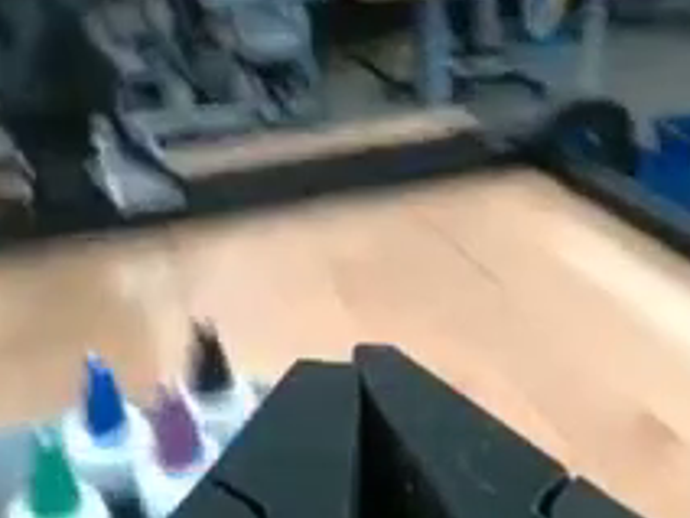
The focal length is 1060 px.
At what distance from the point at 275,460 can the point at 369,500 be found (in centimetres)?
1.6

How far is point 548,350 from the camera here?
56.9 cm

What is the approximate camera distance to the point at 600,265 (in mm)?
659

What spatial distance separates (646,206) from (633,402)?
8.87 inches

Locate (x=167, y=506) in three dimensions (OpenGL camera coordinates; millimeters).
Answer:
(-51, -70, -301)

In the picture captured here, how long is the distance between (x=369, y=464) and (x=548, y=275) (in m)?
0.577

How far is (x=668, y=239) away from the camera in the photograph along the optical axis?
26.87 inches

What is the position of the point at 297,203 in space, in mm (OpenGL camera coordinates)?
(-37, 42, -791)

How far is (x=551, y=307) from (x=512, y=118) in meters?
0.303

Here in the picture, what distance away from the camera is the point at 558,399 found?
524mm

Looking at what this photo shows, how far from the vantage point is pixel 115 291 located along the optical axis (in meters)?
0.668

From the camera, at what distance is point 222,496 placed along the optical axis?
72 mm

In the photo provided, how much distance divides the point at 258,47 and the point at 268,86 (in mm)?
95

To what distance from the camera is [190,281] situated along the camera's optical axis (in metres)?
0.672

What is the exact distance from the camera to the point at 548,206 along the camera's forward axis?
29.70 inches

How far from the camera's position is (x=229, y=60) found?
2.293m

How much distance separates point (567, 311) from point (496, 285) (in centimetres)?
5.2

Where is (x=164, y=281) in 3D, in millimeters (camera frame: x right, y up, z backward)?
(-117, -14, -674)
